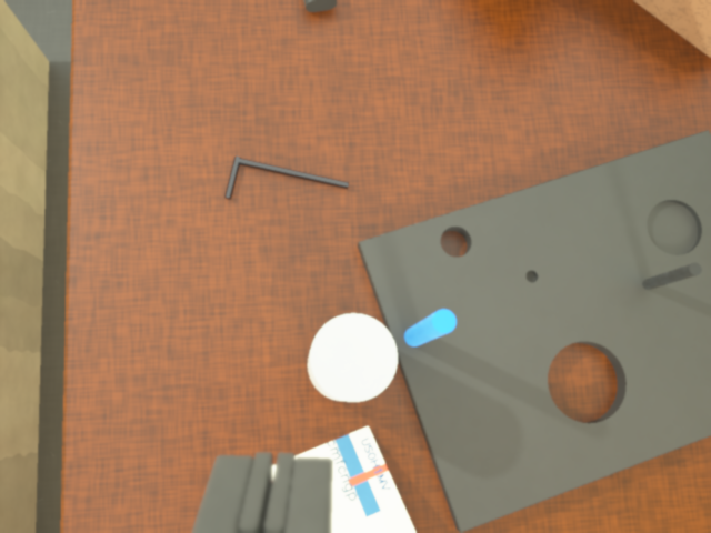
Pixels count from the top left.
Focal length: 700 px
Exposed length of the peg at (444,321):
0.067 m
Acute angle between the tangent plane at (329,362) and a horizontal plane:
0 degrees
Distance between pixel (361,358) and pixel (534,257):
0.114 m
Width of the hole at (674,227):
0.028 m
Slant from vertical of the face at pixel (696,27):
0 degrees
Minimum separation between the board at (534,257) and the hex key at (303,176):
0.028 m
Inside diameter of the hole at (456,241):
0.015 m
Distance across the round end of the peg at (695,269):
0.005 m
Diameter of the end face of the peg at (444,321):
0.009 m
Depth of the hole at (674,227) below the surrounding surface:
0.004 m
